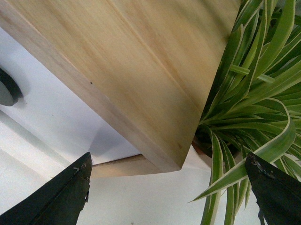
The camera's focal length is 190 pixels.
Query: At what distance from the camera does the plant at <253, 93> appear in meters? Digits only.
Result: 0.186
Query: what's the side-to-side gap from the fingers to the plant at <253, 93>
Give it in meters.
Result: 0.095 right
